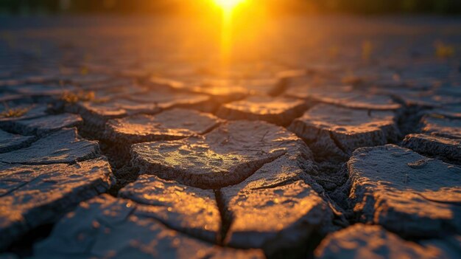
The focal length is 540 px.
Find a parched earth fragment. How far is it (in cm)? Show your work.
Position in the image: (216, 154)
Opposite edges: (134, 164), (300, 141)
Span in the image = sqrt((300 - 134)^2 + (164 - 141)^2) = 168 px
Actual span ≈ 20.0 cm
Distance from the camera = focal length * actual span / span in the image = 540 * 20.0 / 168 = 64.3 cm
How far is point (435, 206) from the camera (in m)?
0.519
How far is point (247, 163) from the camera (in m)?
0.624
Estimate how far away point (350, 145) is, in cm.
69.0
